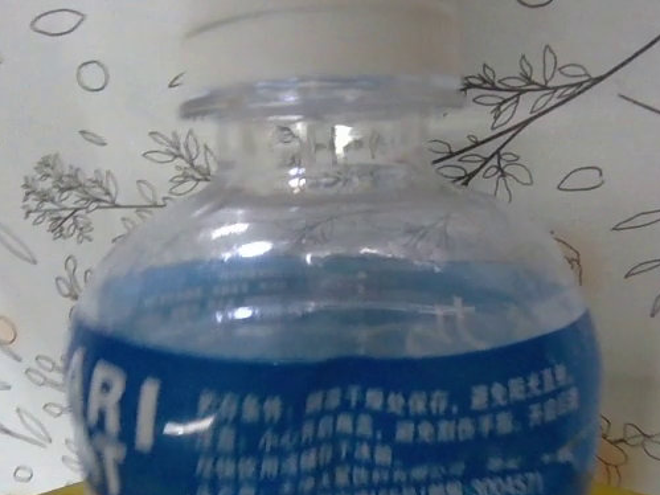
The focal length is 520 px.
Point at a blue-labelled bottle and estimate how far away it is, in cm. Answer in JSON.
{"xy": [258, 438], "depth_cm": 5.9}
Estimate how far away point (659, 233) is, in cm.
8.5
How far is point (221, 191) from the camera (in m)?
0.098
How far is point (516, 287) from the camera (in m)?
0.086
